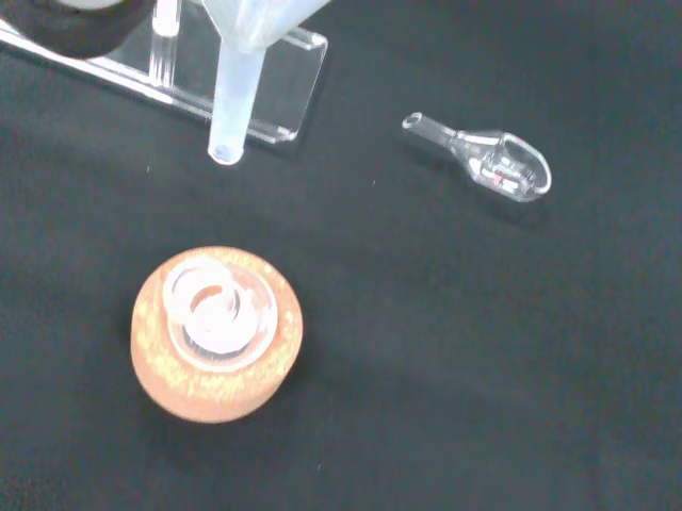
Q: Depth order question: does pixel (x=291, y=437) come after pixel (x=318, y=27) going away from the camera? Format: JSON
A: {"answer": false}
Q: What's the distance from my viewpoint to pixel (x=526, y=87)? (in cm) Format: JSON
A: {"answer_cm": 50.9}
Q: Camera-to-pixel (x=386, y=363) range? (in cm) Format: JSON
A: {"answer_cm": 35.6}
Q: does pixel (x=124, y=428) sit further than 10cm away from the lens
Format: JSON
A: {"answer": true}
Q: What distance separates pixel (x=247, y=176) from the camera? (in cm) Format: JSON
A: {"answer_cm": 38.7}
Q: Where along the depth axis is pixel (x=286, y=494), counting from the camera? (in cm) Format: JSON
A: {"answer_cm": 30.7}
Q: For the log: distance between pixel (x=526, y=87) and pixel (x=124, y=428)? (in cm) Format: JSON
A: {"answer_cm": 38.3}
